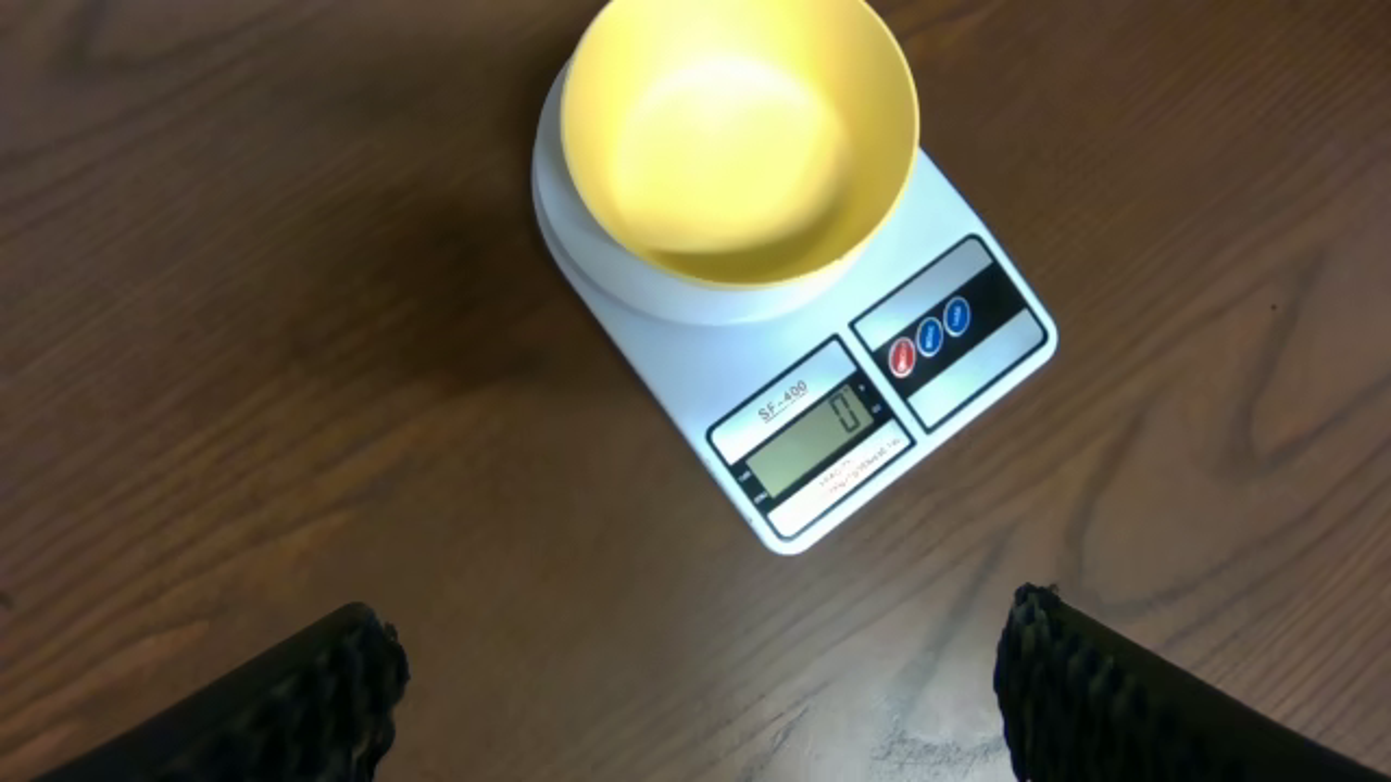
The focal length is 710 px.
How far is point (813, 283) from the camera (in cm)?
25.4
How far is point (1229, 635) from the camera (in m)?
0.29
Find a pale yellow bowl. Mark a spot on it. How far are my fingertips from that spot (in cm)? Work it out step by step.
Where the fingertips would meet: pixel (694, 641), depth ≈ 9.5 cm
Pale yellow bowl: pixel (742, 101), depth ≈ 28.0 cm
Ahead = object depth - fingertip depth = 28.0 - 9.5 = 18.5 cm
Right of the fingertips ≈ 1.7 cm
Down from the fingertips ≈ -14.9 cm
Straight-line distance = √(ahead² + right² + down²) = √(18.5² + 1.7² + (-14.9)²) = 23.8 cm
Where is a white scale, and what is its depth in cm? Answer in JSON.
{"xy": [818, 392], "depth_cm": 28.3}
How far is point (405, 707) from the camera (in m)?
0.28
